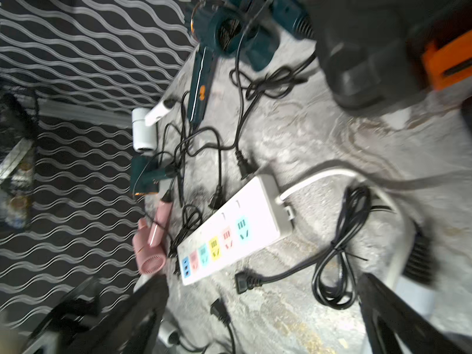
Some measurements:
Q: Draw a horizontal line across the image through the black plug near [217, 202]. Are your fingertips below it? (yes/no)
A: yes
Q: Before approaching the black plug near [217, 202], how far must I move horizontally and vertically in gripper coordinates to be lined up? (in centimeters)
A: left 8.4 and down 10.8
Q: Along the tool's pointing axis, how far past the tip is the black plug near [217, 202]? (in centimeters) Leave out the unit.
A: 22.5
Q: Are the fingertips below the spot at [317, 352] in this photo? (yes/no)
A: no
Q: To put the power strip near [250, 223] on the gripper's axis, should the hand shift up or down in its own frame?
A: down
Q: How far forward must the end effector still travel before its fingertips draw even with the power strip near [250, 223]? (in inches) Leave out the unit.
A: 5.7
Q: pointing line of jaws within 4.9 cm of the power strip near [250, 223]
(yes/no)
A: no
